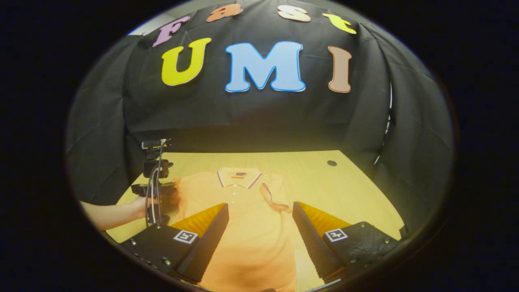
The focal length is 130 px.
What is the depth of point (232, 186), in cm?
45.0
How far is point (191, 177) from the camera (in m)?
0.48
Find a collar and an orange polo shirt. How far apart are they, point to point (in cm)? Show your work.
Collar: at (226, 172), depth ≈ 50.8 cm
Orange polo shirt: at (215, 187), depth ≈ 43.9 cm
Offset across the image ≈ 5.5 cm
Depth offset = 50.8 - 43.9 = 6.9 cm
Straight-line distance = √(offset across the image² + depth offset²) = √(5.5² + 6.9²) = 8.8 cm
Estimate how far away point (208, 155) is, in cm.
65.4
